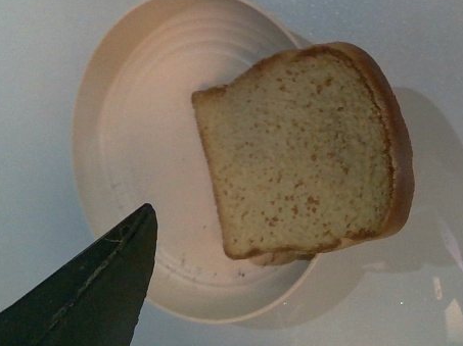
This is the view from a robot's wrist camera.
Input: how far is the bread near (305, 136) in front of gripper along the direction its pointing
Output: 0.107 meters
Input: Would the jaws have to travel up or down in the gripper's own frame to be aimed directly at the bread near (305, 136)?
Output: down
